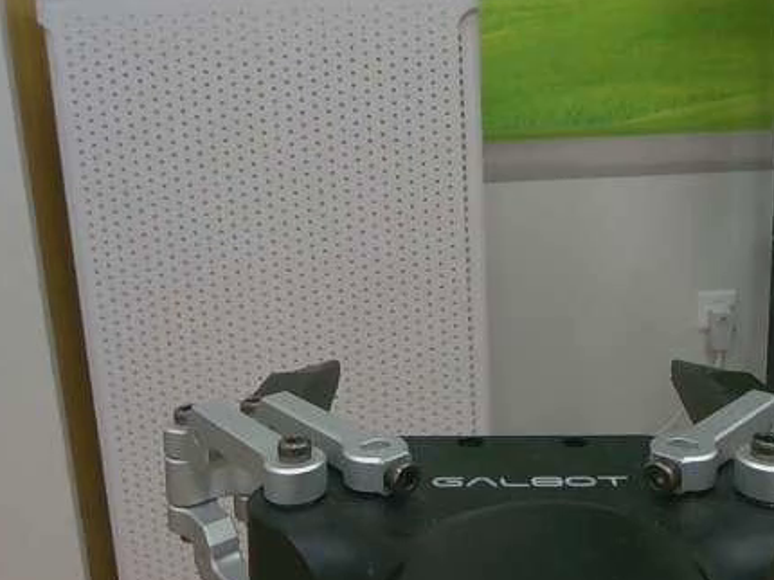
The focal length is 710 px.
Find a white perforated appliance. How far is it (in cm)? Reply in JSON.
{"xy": [270, 116], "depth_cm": 91.4}
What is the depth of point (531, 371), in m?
1.556
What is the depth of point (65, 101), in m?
0.903
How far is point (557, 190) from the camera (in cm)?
147.9
